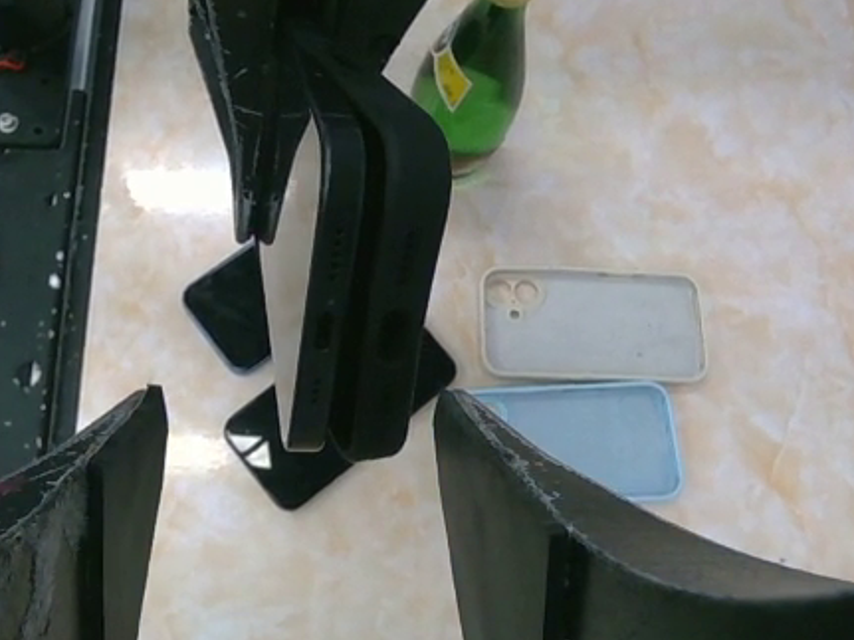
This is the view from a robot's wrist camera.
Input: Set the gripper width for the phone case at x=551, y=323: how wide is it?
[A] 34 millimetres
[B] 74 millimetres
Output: B
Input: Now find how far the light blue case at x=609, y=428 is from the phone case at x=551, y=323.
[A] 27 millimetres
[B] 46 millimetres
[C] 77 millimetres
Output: C
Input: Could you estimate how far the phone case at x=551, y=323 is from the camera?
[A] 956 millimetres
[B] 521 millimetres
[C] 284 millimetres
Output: B
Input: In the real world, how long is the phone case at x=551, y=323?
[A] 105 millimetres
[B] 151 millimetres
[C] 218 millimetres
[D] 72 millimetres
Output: B
